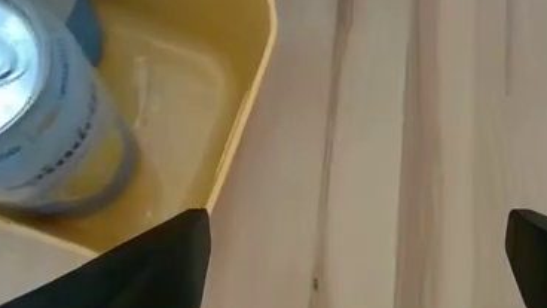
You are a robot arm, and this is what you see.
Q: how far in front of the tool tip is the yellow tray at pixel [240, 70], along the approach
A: 17.1 centimeters
